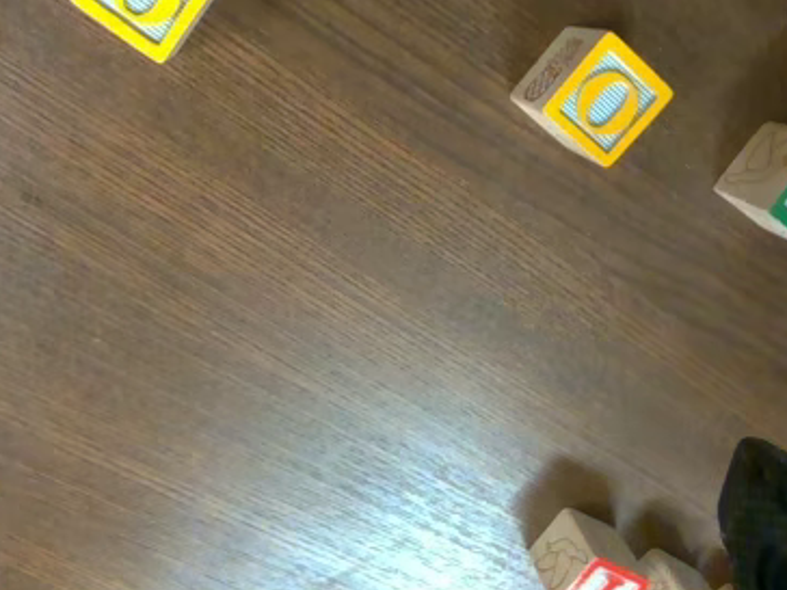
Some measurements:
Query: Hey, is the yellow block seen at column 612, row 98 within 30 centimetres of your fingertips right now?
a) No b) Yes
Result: b) Yes
